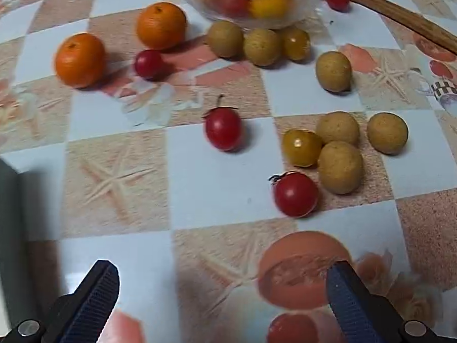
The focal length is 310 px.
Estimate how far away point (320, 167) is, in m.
0.159
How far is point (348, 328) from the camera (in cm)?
8.7
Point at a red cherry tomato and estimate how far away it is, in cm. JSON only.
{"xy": [295, 193], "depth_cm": 15.0}
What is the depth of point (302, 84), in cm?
20.0
